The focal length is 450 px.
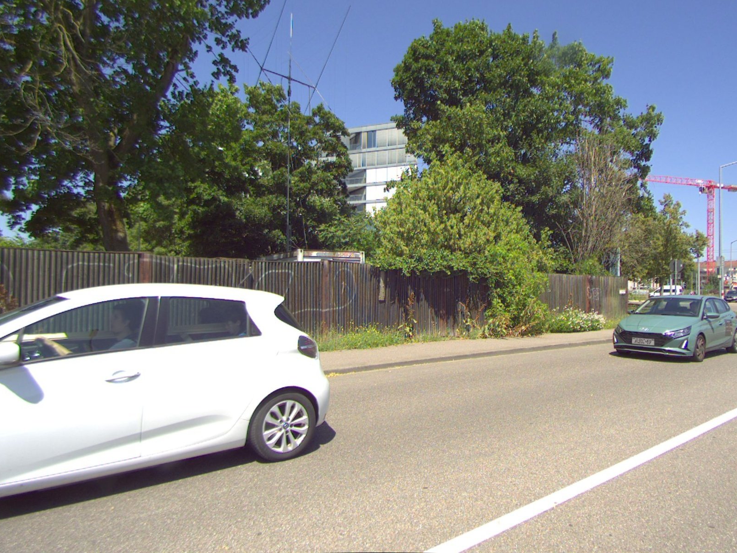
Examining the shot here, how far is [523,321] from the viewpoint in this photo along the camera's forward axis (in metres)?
13.8

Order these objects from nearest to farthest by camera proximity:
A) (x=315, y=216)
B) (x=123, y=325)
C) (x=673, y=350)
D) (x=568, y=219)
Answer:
(x=123, y=325) < (x=673, y=350) < (x=568, y=219) < (x=315, y=216)

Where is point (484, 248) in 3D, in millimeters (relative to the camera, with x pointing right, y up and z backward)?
(4626, 1091, -17938)

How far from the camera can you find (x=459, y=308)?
13.9 metres

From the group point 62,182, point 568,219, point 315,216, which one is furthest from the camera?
point 315,216

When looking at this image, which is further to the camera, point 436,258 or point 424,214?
point 424,214

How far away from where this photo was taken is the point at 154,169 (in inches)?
576

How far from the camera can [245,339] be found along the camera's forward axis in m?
3.97

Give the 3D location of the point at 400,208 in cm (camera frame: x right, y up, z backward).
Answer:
(141, 284, -1978)

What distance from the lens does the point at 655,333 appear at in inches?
413

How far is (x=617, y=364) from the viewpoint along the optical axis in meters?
8.89

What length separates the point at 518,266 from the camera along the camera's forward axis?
14.8 metres

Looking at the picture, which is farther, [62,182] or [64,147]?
[62,182]

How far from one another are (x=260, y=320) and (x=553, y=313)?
13.5m

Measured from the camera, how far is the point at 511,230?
59.0 feet

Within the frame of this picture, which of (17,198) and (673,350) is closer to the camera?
(673,350)

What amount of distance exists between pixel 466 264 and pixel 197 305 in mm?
10744

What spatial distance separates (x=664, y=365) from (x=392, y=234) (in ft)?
33.9

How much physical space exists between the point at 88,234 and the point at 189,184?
8.25 metres

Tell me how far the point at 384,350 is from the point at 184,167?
1016 centimetres

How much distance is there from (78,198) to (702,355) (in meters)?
22.1

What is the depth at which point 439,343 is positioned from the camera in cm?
1116

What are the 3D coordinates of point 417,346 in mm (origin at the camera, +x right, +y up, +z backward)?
(1170, -1601, -10755)
